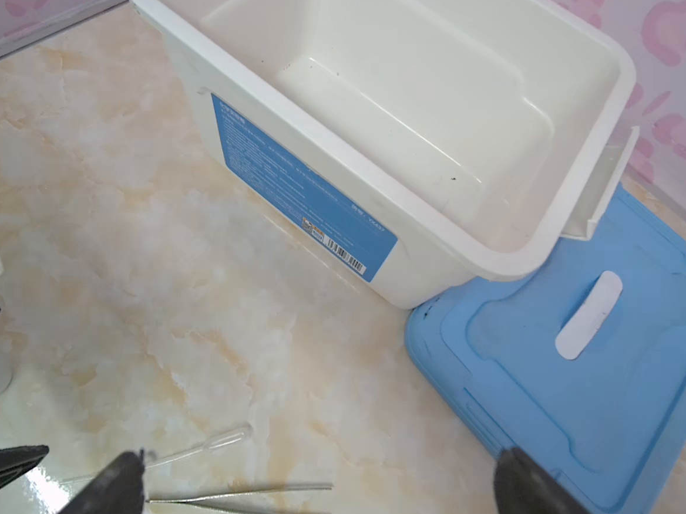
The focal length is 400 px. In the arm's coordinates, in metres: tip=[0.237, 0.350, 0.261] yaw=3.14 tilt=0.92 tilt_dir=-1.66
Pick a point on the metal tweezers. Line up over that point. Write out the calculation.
Metal tweezers: at (199, 501)
Going straight down, the gripper lands at: (279, 457)
Error right in the picture ≈ -0.061 m
Error up in the picture ≈ -0.028 m
Picture right, in the arm's axes = (cos(yaw), sin(yaw)) = (cos(3.14), sin(3.14)) = (-1.000, 0.002)
Picture up, in the arm's axes = (-sin(yaw), cos(yaw)) = (-0.002, -1.000)
Move = error right × picture right + error up × picture up = -0.061 × (-1.000, 0.002) + (-0.028) × (-0.002, -1.000) = (0.061, 0.028) m
Goal = tip + move = (0.237, 0.350) + (0.061, 0.028) = (0.298, 0.378) m
Length of the move = √(0.061² + 0.028²) = 0.067 m
Already lined up (within 0.02 m)? 0.067 ≥ 0.02, so no
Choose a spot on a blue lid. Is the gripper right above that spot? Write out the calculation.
Blue lid: at (598, 413)
Going straight down, the gripper lands at: (279, 457)
Error right in the picture ≈ 0.283 m
Error up in the picture ≈ 0.029 m
Picture right, in the arm's axes = (cos(yaw), sin(yaw)) = (cos(3.14), sin(3.14)) = (-1.000, 0.002)
Picture up, in the arm's axes = (-sin(yaw), cos(yaw)) = (-0.002, -1.000)
Move = error right × picture right + error up × picture up = 0.283 × (-1.000, 0.002) + 0.029 × (-0.002, -1.000) = (-0.283, -0.028) m
Goal = tip + move = (0.237, 0.350) + (-0.283, -0.028) = (-0.046, 0.322) m
Length of the move = √((-0.283)² + (-0.028)²) = 0.284 m
Lined up (within 0.02 m)? 0.284 ≥ 0.02, so no
